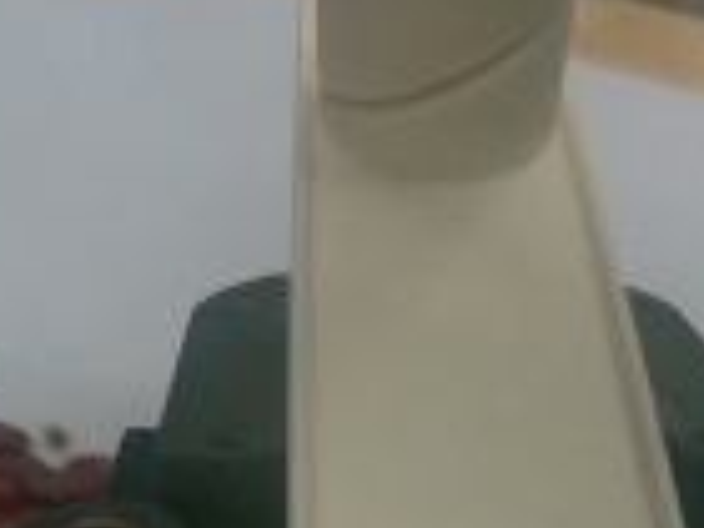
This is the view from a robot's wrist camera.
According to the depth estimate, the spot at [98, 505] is 7.7 cm from the camera.
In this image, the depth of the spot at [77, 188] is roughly 28.3 cm.
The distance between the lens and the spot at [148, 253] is 26.4 cm.
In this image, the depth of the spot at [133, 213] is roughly 27.6 cm.
